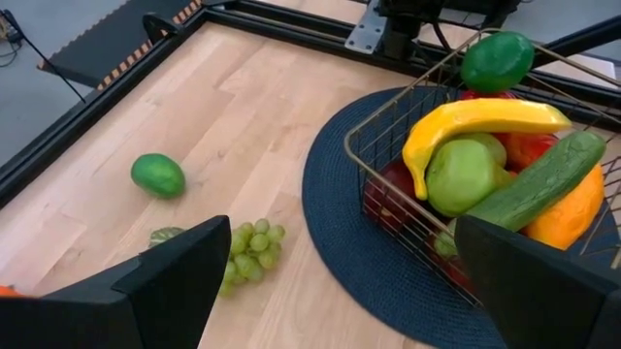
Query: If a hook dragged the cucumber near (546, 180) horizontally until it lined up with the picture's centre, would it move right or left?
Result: Left.
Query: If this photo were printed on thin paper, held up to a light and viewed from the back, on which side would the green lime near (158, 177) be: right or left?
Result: Right.
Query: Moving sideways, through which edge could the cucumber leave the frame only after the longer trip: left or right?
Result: Left.
